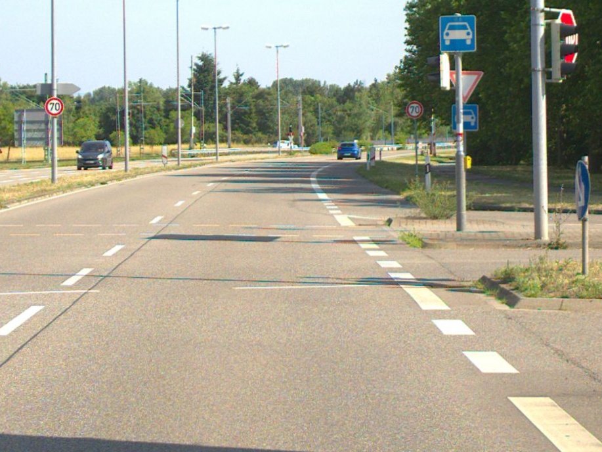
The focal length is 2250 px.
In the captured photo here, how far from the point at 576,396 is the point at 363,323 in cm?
526

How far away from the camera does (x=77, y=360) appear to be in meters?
15.6

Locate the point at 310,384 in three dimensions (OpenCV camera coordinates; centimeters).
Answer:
(6, 99, 1425)

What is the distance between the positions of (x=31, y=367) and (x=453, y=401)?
314 cm

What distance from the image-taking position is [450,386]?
14.2 meters

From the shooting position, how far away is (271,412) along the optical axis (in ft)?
42.0

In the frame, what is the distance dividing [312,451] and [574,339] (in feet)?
22.3

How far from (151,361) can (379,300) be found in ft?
20.0

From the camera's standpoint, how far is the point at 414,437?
11824 mm

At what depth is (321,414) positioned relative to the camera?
12.7 meters

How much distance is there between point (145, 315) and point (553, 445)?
8293 mm

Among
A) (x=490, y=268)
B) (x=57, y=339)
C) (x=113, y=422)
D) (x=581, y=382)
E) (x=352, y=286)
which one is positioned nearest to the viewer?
(x=113, y=422)

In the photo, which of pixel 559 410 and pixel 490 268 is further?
pixel 490 268

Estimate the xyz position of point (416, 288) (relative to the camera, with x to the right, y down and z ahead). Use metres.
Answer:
(1.18, 0.63, 23.03)

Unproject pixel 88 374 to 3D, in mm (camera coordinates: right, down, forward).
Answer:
(-1382, 965, 14661)

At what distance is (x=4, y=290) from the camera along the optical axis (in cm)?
2236

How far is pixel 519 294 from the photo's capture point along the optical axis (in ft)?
71.3

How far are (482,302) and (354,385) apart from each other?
23.3 feet

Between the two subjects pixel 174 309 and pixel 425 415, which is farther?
pixel 174 309

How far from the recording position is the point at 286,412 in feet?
41.9

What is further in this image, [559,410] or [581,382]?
[581,382]

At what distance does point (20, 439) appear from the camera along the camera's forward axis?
37.7 feet

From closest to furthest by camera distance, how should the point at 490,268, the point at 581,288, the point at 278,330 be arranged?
1. the point at 278,330
2. the point at 581,288
3. the point at 490,268
